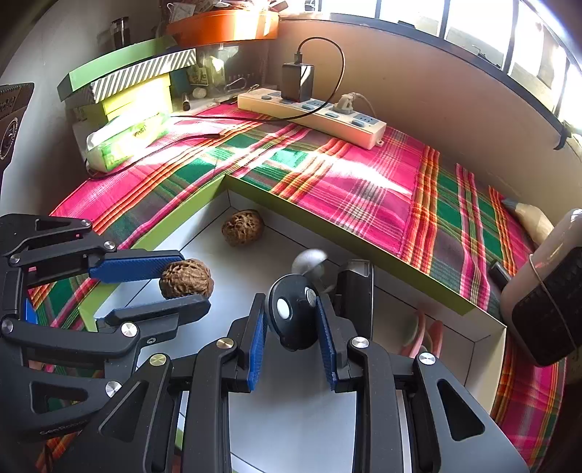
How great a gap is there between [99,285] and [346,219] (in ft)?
0.63

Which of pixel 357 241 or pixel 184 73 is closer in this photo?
pixel 357 241

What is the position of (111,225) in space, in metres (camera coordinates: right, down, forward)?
(-0.178, -0.019, 0.172)

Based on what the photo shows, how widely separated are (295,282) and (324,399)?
0.07 meters

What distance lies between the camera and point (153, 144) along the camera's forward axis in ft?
0.85

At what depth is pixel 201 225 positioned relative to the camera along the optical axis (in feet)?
0.54

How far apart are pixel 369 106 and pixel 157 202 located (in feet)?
1.37

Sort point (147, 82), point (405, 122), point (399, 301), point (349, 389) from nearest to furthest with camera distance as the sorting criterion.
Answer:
point (349, 389) → point (399, 301) → point (147, 82) → point (405, 122)

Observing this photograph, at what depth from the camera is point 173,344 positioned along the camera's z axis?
0.379 feet

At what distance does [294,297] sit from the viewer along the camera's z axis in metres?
0.11

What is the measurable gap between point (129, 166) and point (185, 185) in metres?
0.12

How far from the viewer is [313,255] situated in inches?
5.14

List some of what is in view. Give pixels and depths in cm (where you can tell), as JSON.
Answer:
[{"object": "brown walnut", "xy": [186, 278], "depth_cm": 10.7}, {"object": "tissue pack", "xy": [123, 140], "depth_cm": 22.0}, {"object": "black charger", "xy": [313, 111], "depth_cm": 27.7}, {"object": "white button", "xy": [282, 308], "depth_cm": 10.8}, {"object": "small heater", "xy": [545, 306]}]

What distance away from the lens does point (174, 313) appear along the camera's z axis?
92 mm

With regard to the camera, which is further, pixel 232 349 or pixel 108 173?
pixel 108 173

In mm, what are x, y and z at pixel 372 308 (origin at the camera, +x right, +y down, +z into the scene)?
(44, 34, 110)

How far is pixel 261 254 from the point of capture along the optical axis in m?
0.16

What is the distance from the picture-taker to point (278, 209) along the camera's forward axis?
15.4cm
